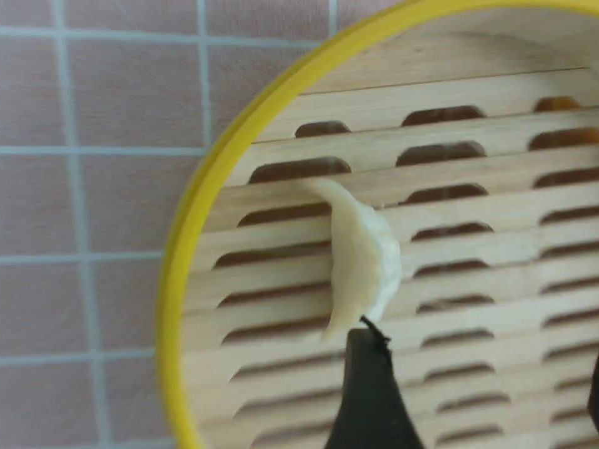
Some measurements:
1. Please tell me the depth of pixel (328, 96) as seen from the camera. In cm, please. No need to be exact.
18 cm
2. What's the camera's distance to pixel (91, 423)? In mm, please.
206 mm
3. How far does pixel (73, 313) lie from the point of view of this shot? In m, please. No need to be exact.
0.20 m
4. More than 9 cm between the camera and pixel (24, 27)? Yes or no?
yes
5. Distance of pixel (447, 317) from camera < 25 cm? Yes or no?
yes
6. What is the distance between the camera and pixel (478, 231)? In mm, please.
198 mm
